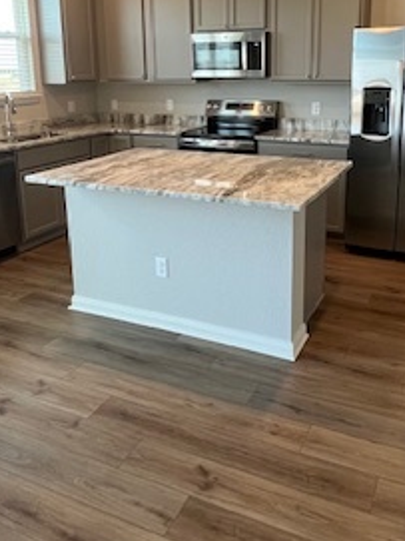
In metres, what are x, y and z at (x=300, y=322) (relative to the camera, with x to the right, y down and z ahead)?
(0.55, 0.26, 2.95)

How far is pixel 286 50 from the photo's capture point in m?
4.43

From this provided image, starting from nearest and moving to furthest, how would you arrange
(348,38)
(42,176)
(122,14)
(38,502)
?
(38,502), (42,176), (348,38), (122,14)

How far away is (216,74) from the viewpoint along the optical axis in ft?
15.8

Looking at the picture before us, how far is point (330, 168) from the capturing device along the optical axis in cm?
294

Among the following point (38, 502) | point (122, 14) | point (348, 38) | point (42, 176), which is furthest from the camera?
point (122, 14)

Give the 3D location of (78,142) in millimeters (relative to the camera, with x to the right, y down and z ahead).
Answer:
(-1184, -1270, 4965)

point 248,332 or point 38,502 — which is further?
point 248,332

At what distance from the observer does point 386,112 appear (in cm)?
386

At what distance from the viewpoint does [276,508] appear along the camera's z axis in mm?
2015

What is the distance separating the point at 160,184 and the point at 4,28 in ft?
10.5

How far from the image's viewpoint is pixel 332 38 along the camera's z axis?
4211 millimetres

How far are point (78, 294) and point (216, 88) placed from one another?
283cm

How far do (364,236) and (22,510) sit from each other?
3152mm

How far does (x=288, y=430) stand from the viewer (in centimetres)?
238

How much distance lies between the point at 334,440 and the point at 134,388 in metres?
0.97

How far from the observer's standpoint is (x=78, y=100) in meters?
5.68

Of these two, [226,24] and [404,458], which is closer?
[404,458]

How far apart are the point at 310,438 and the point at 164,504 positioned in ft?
2.16

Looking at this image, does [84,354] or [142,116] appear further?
[142,116]

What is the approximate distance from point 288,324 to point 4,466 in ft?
4.67

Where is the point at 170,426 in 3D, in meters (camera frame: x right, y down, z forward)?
(-0.13, 0.64, 2.43)

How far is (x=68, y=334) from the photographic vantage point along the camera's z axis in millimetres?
3220
